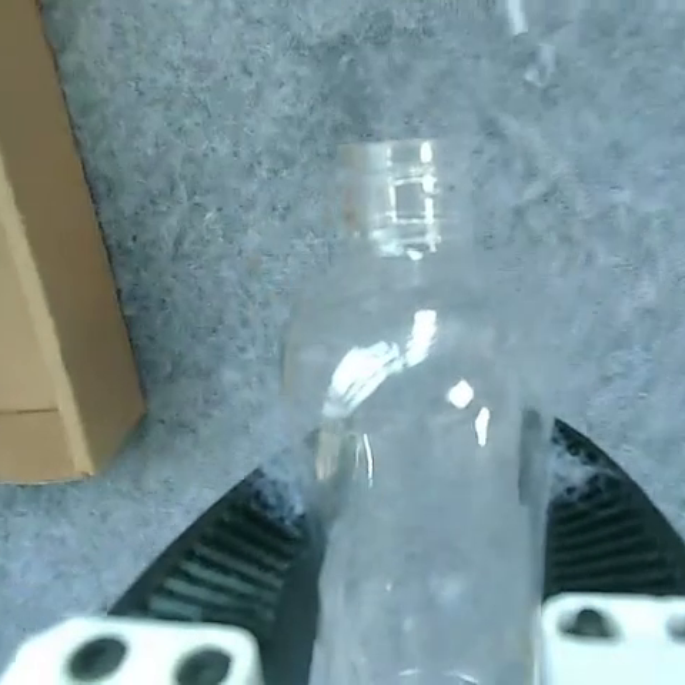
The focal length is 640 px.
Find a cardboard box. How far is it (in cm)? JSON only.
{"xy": [9, 324], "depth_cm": 22.2}
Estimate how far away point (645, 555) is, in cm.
9.1
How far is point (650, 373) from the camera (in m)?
0.213
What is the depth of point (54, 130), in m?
0.186
